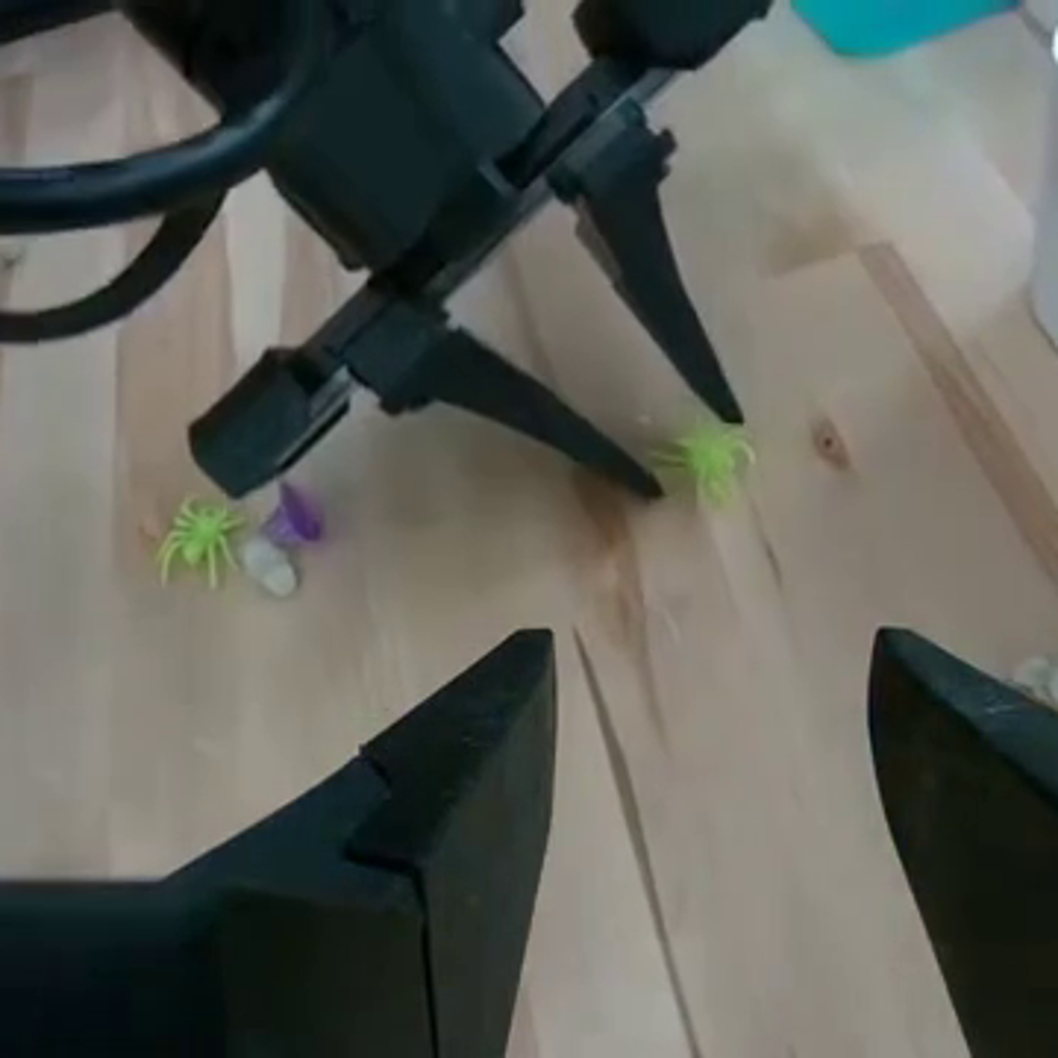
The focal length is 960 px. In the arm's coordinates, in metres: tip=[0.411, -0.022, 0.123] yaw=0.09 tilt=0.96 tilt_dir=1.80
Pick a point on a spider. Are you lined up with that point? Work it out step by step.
Spider: at (709, 459)
Going straight down, the gripper lands at: (797, 915)
Gap right in the picture ≈ -0.015 m
Gap up in the picture ≈ 0.123 m
Picture right, in the arm's axes = (cos(yaw), sin(yaw)) = (cos(0.09), sin(0.09)) = (0.996, 0.090)
Picture up, in the arm's axes = (-sin(yaw), cos(yaw)) = (-0.090, 0.996)
Move = gap right × picture right + gap up × picture up = -0.015 × (0.996, 0.090) + 0.123 × (-0.090, 0.996) = (-0.026, 0.121) m
Target = tip + move = (0.411, -0.022) + (-0.026, 0.121) = (0.385, 0.099) m
Length of the move = √((-0.026)² + 0.121²) = 0.124 m
Lined up (within 0.02 m)? 0.124 ≥ 0.02, so no
